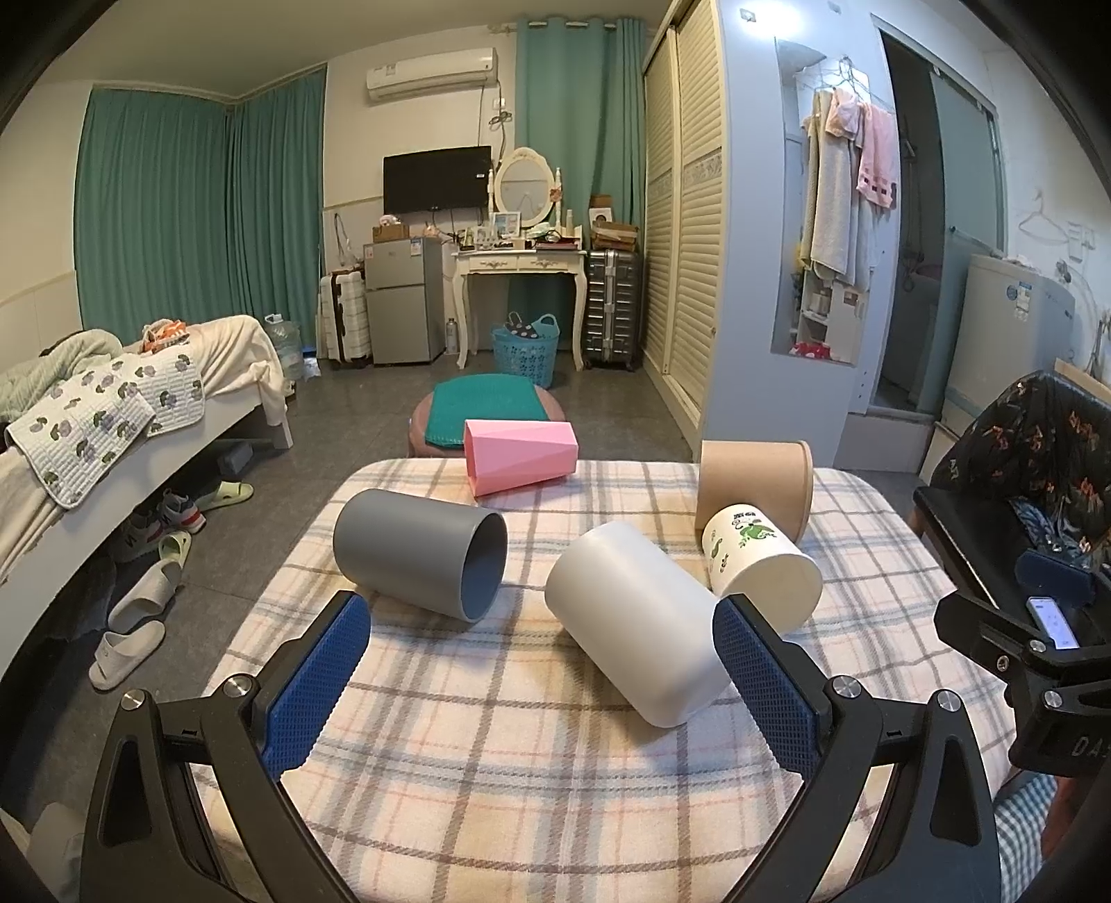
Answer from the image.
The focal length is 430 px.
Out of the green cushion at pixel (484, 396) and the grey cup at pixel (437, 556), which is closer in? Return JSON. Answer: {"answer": "grey cup"}
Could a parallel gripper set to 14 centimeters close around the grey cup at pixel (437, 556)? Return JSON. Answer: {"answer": true}
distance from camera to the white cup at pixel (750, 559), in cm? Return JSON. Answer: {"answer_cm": 21}
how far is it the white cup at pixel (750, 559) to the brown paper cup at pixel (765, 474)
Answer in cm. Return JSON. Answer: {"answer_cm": 10}
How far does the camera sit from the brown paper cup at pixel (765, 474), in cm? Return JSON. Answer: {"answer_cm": 29}
